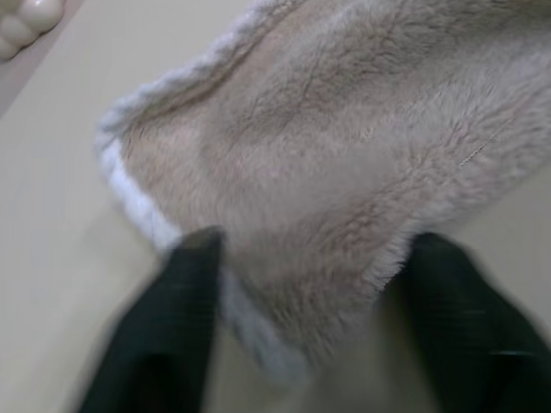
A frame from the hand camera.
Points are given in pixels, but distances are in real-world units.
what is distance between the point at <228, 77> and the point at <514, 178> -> I get 9.8 centimeters.
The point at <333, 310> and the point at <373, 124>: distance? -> Roughly 4.9 centimeters.
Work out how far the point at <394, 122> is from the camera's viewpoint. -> Roughly 9.5 centimeters.
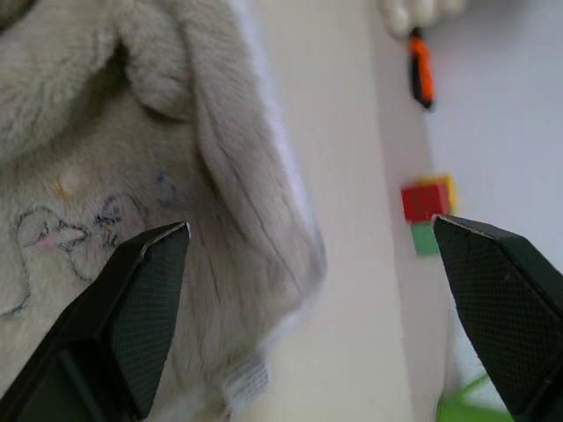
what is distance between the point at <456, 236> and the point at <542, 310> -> I get 3.2 centimeters.
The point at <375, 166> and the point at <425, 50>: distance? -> Roughly 26.0 centimeters.
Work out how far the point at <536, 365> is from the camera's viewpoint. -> Roughly 6.2 centimeters.
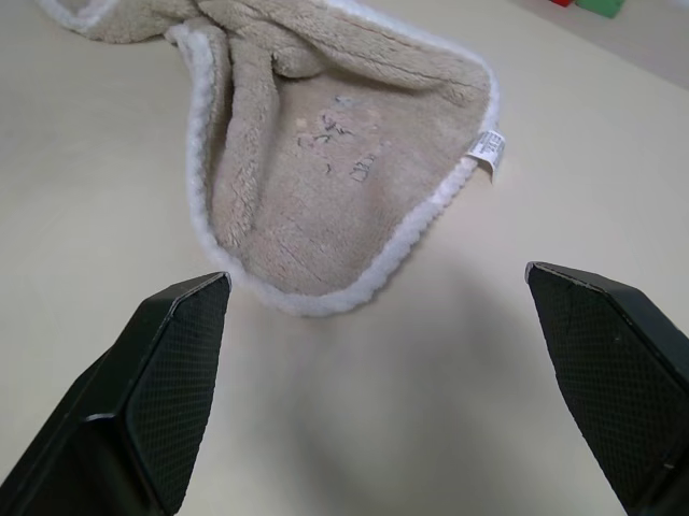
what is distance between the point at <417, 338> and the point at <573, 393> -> I get 8.1 centimeters.
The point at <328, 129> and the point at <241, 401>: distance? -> Roughly 14.8 centimeters.
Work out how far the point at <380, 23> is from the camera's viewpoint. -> Roughly 21.8 centimeters.
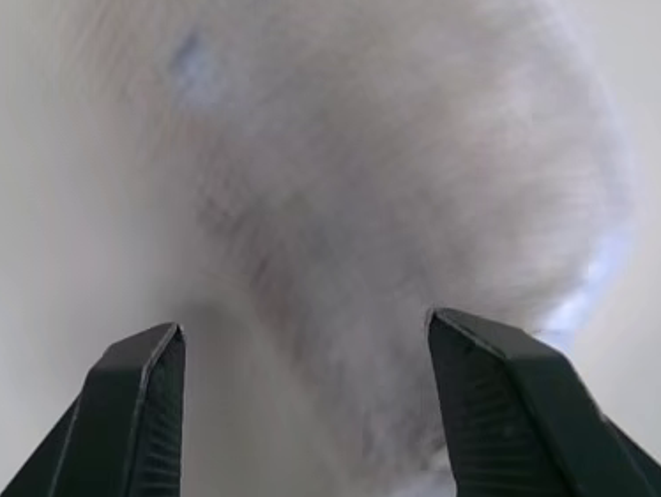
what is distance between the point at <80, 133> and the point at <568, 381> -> I get 9.2 centimeters.
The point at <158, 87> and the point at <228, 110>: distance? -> Roughly 1.4 centimeters.
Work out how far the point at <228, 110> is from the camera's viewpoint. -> Roughly 13.3 centimeters.
